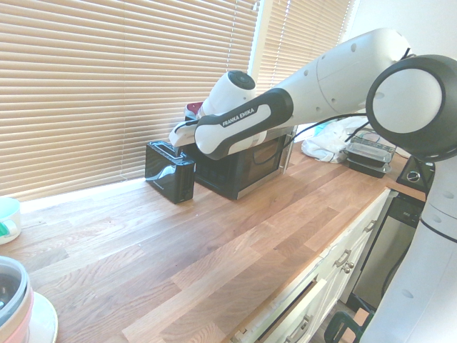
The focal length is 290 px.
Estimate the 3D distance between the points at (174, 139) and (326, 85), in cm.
43.8
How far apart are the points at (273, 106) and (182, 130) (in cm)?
31.7
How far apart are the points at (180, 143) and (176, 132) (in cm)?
4.4
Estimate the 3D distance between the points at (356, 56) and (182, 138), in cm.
46.6
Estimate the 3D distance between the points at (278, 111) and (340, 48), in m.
0.13
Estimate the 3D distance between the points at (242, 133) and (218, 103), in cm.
16.2
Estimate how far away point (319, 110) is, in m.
0.47
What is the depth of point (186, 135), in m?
0.75
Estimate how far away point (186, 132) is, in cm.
73.3
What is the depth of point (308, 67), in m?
0.47
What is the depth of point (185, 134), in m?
0.74
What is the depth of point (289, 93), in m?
0.48
